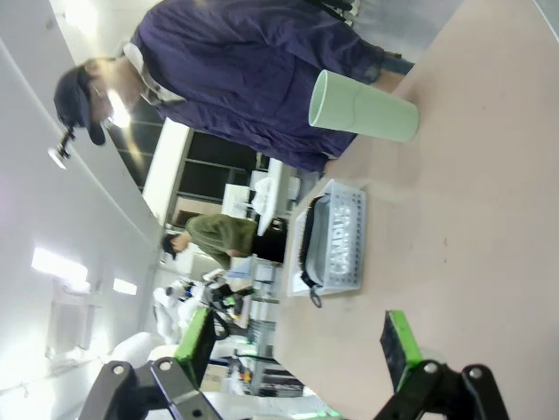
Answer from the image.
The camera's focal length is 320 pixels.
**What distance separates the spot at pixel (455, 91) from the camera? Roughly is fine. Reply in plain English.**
The spot at pixel (455, 91) sits 14 inches from the camera.

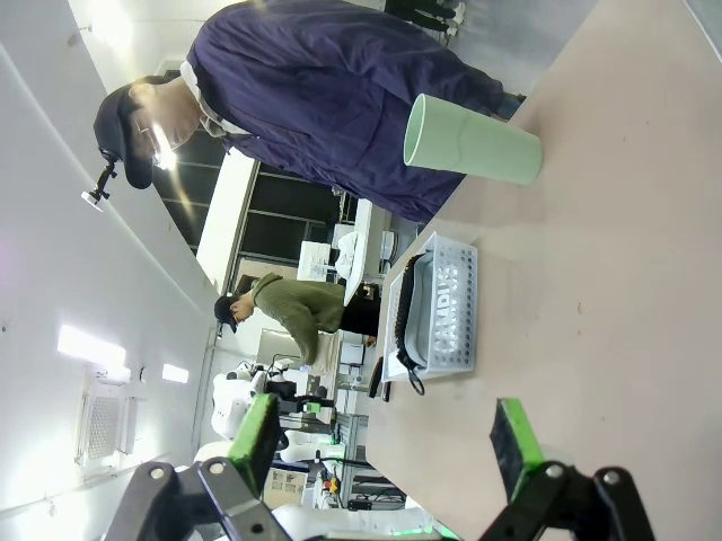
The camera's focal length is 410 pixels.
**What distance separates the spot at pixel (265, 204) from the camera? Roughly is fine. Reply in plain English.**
The spot at pixel (265, 204) sits 200 inches from the camera.

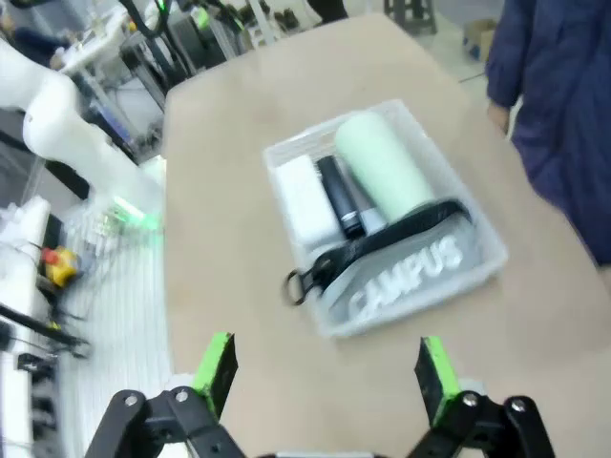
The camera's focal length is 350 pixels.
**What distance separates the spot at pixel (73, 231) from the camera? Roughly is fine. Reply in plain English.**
The spot at pixel (73, 231) sits 32 inches from the camera.

